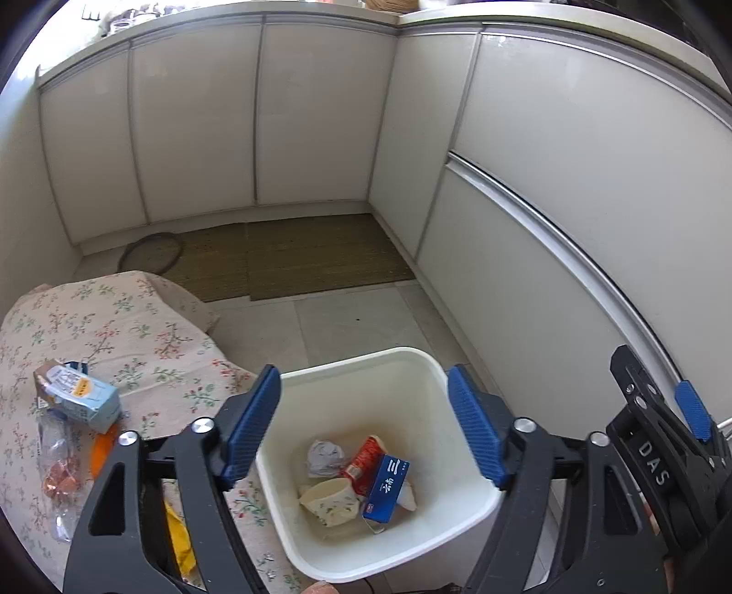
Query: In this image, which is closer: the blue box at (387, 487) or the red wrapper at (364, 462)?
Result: Pretty sure it's the blue box.
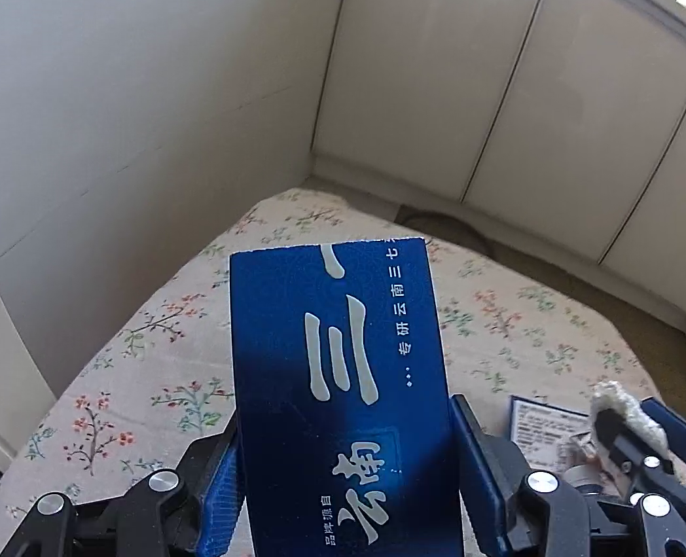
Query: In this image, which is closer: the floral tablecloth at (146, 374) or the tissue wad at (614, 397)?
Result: Pretty sure it's the tissue wad.
